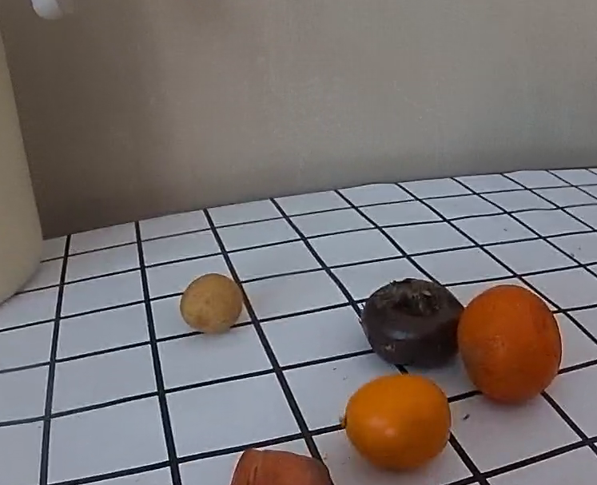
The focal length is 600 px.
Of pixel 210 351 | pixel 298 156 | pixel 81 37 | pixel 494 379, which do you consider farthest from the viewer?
pixel 298 156

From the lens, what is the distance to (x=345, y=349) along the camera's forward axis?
25.3 cm

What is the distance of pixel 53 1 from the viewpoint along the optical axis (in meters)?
0.26

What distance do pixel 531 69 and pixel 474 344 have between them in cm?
36.7

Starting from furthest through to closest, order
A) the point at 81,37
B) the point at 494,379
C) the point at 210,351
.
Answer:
the point at 81,37
the point at 210,351
the point at 494,379

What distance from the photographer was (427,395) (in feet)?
0.60

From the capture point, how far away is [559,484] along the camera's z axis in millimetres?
174

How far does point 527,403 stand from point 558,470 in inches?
1.45

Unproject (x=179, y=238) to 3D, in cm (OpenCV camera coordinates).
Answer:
(-7.4, -0.4, 37.3)

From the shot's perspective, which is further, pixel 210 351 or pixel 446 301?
pixel 210 351

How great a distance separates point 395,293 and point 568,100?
14.71 inches

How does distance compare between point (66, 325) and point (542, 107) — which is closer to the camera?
point (66, 325)

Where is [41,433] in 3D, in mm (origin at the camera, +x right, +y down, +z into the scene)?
(-101, 71, 209)

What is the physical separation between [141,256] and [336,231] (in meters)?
0.12

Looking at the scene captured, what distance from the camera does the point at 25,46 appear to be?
14.75 inches

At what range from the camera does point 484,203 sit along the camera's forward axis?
412mm

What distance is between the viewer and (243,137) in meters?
0.44

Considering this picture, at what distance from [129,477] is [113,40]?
0.31 metres

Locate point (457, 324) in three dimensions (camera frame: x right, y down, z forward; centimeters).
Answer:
(6.3, 3.1, 22.9)

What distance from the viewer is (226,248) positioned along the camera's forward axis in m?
0.35

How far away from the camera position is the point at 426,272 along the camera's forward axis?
1.044ft

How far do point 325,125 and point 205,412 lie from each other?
290 mm
